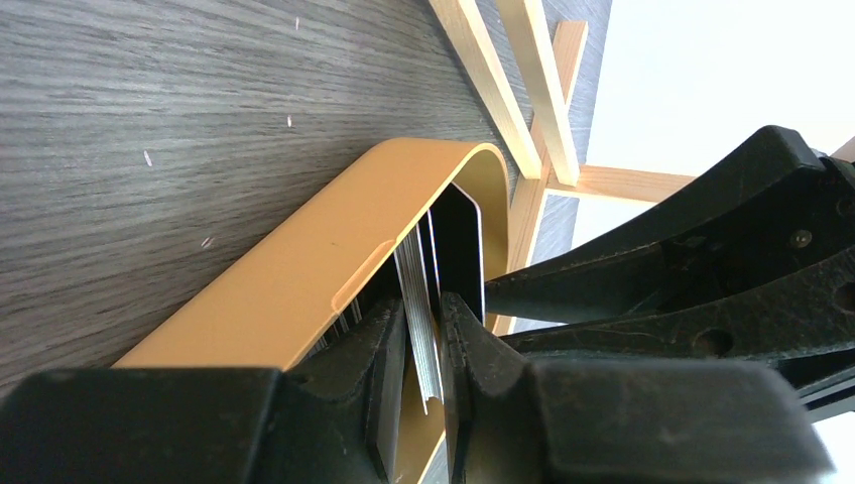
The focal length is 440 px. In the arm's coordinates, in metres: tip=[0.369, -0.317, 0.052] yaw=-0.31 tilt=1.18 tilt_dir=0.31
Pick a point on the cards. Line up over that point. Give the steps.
Cards: at (458, 243)
Spot straight below the gripper: (340, 280)
Error right in the image: about 0.011 m
Error up in the image: about 0.017 m
Image right, in the arm's axes = (cos(yaw), sin(yaw)) = (cos(-0.31), sin(-0.31)) = (0.952, -0.305)
Image up, in the arm's axes = (-sin(yaw), cos(yaw)) = (0.305, 0.952)
Move = error right * image right + error up * image up = 0.011 * (0.952, -0.305) + 0.017 * (0.305, 0.952) = (0.016, 0.013) m
Goal = tip + move = (0.369, -0.317) + (0.016, 0.013) = (0.385, -0.304) m
Length of the move = sqrt(0.016^2 + 0.013^2) = 0.021 m
Lined up before moving (within 0.02 m)? 0.021 >= 0.02, so no
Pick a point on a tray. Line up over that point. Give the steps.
Tray: at (334, 273)
Spot straight below the gripper: (340, 280)
Error right in the image: about -0.045 m
Error up in the image: about 0.025 m
Image right, in the arm's axes = (cos(yaw), sin(yaw)) = (cos(-0.31), sin(-0.31)) = (0.952, -0.305)
Image up, in the arm's axes = (-sin(yaw), cos(yaw)) = (0.305, 0.952)
Move = error right * image right + error up * image up = -0.045 * (0.952, -0.305) + 0.025 * (0.305, 0.952) = (-0.035, 0.038) m
Goal = tip + move = (0.369, -0.317) + (-0.035, 0.038) = (0.334, -0.279) m
Length of the move = sqrt((-0.035)^2 + 0.038^2) = 0.052 m
Lined up before moving (within 0.02 m)? 0.052 >= 0.02, so no
